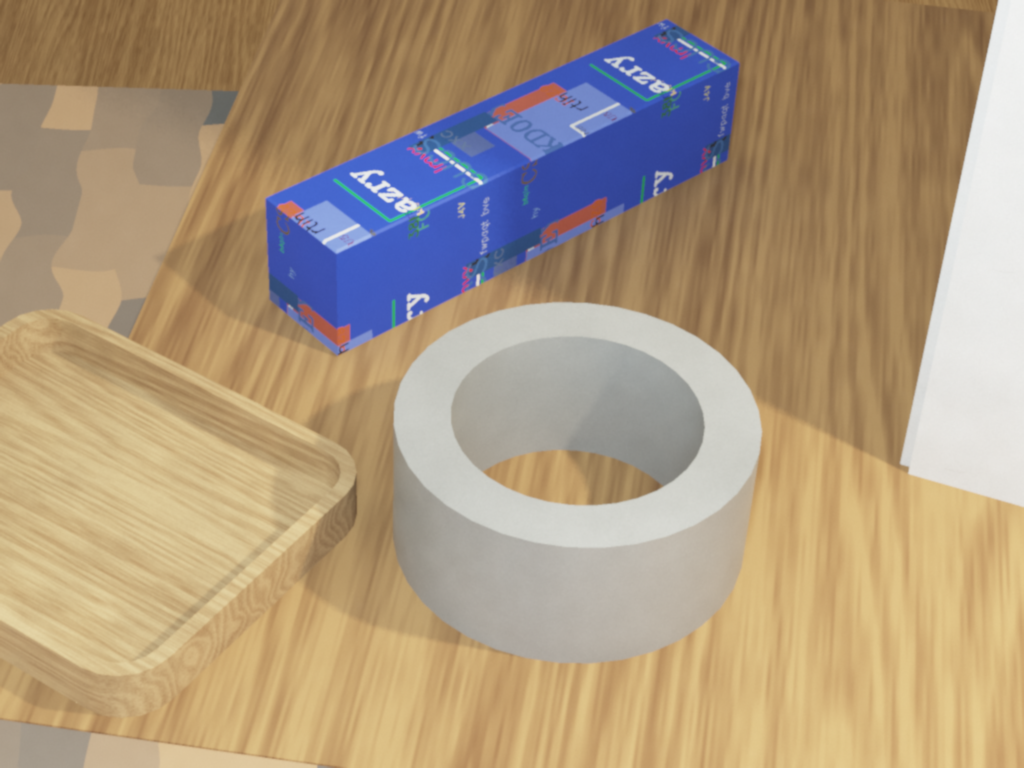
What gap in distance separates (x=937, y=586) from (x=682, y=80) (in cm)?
22.6

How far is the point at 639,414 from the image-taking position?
690 mm

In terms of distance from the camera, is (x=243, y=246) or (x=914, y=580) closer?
(x=914, y=580)

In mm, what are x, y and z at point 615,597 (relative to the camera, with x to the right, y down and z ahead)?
(30, 61, 622)

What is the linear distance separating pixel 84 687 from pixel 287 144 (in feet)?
0.94

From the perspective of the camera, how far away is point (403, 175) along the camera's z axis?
2.442 ft

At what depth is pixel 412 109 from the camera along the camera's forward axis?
85.6 centimetres

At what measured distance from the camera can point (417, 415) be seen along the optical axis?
2.122ft

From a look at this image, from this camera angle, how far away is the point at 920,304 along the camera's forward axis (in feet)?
2.54

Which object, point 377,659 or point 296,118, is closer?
point 377,659

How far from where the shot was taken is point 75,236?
78.7cm

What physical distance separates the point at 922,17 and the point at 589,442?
31.8cm

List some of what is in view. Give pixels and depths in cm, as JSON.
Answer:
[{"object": "tray", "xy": [145, 513], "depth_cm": 67.5}]

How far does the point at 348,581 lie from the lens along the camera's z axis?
0.66m

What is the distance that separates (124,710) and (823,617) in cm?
20.9

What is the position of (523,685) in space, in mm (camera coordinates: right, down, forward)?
(3, 88, 632)

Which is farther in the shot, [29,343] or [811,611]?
[29,343]

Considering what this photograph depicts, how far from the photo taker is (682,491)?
626 mm
